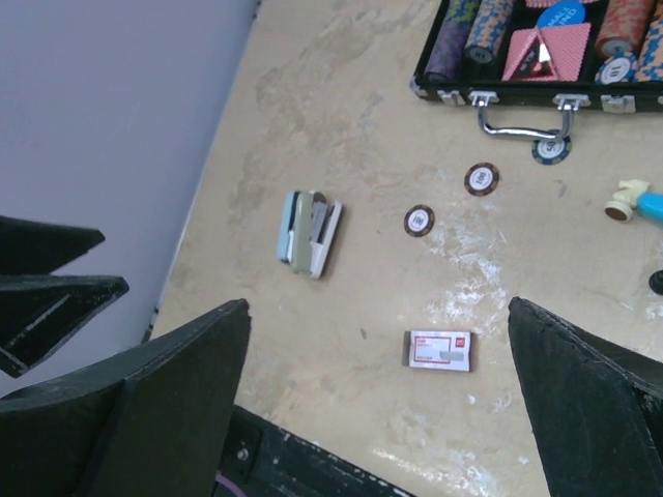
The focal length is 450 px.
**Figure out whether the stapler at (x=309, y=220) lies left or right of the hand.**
Easy: left.

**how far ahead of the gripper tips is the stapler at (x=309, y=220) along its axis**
Looks like 344 mm.

